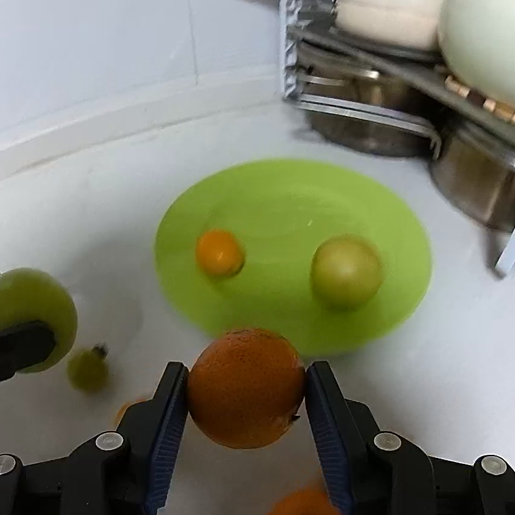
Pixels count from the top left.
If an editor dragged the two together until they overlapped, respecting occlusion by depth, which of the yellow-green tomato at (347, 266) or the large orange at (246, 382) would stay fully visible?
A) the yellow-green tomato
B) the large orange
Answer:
B
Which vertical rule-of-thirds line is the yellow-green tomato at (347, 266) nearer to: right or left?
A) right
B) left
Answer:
A
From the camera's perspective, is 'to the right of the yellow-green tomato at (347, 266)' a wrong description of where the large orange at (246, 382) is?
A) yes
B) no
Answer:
A
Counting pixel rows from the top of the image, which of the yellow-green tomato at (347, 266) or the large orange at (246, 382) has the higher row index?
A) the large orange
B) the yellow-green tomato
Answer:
A
